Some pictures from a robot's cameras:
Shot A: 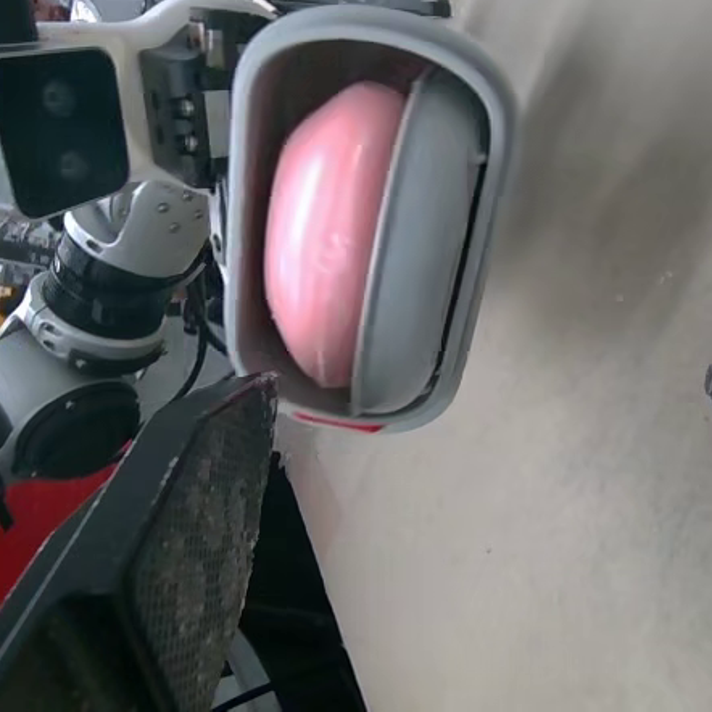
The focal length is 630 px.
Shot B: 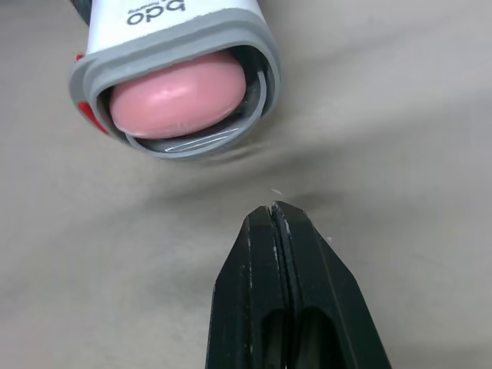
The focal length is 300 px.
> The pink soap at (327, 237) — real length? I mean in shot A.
about 0.043 m
